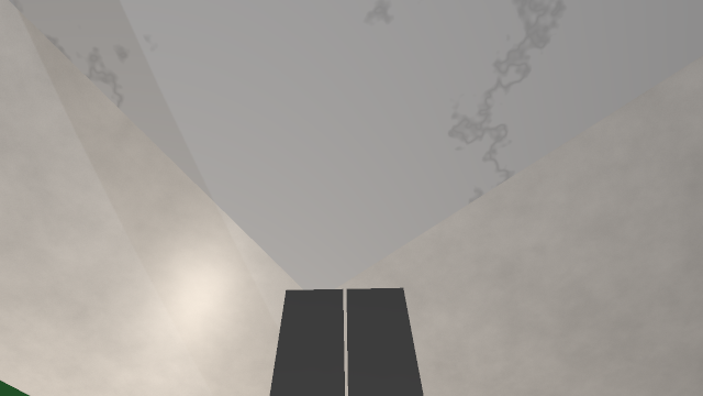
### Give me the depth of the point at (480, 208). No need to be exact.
Roughly 439 millimetres

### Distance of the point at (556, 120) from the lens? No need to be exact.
Roughly 402 millimetres

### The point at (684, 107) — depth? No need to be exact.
Roughly 401 millimetres

